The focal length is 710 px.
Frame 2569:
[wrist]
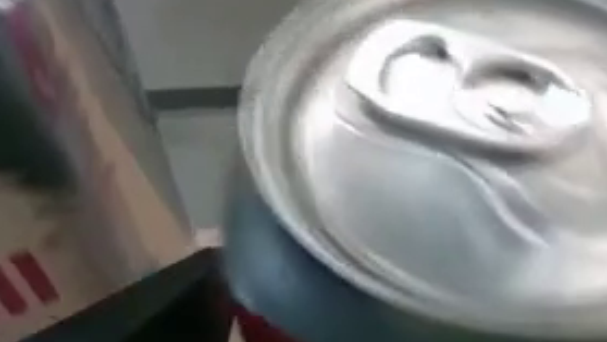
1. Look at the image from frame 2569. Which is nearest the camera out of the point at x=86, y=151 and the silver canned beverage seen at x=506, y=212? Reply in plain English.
Going with the silver canned beverage seen at x=506, y=212.
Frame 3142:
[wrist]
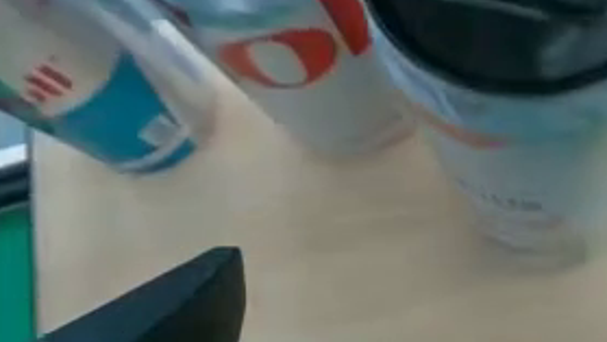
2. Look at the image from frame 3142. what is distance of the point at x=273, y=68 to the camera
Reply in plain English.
About 196 mm.
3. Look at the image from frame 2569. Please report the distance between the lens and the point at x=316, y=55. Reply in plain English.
The point at x=316, y=55 sits about 90 mm away.
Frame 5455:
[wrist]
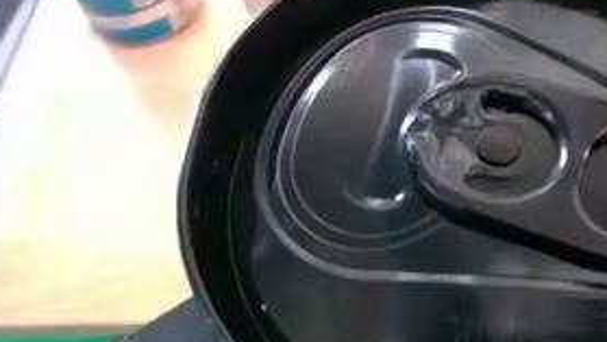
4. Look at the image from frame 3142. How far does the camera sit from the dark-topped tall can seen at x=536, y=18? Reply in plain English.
Somewhere near 107 mm.
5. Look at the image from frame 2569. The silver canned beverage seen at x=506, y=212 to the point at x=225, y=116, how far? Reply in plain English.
1619 mm or so.
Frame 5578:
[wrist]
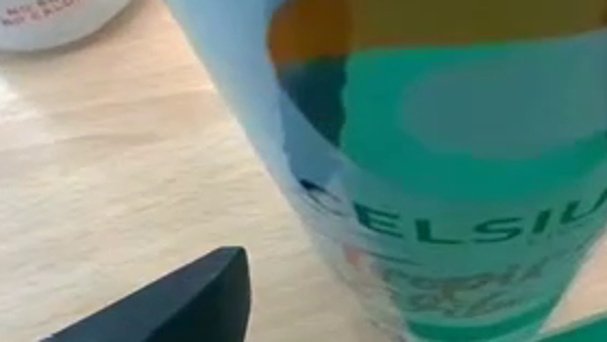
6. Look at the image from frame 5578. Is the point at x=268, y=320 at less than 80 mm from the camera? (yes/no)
No
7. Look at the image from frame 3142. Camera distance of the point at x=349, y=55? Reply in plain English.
I'd estimate 199 mm.
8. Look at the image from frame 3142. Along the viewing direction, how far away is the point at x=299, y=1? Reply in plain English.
Approximately 172 mm.
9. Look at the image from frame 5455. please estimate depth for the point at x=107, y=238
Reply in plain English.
That's 278 mm.
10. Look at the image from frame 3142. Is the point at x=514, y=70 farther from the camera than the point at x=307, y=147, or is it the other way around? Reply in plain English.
The point at x=307, y=147 is more distant.
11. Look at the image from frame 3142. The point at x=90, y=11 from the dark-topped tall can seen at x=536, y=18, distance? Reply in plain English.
Straight line: 153 mm.
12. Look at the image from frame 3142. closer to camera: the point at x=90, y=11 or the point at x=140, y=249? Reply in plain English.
The point at x=90, y=11 is closer.
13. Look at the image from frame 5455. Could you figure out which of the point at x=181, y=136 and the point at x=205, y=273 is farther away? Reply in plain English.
Probably the point at x=181, y=136.
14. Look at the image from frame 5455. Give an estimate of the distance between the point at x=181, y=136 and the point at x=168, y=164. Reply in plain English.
Just about 14 mm.
